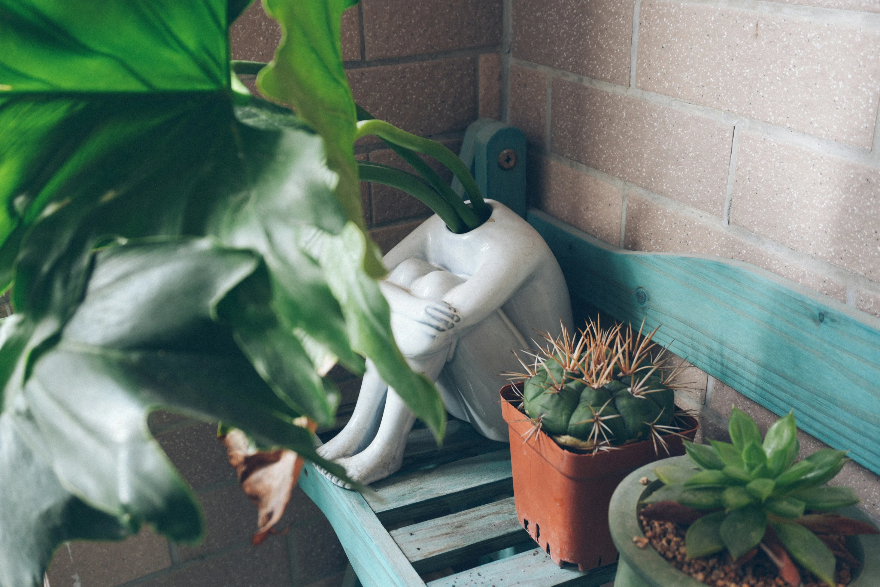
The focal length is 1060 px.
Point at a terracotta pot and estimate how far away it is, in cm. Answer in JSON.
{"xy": [571, 487], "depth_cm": 57.2}
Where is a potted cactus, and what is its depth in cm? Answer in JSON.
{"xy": [586, 434], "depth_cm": 56.4}
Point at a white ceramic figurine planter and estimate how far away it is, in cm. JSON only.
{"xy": [456, 329], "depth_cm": 62.0}
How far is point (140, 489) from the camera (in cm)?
33.6
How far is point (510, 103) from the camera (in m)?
0.79
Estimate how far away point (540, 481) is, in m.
0.59
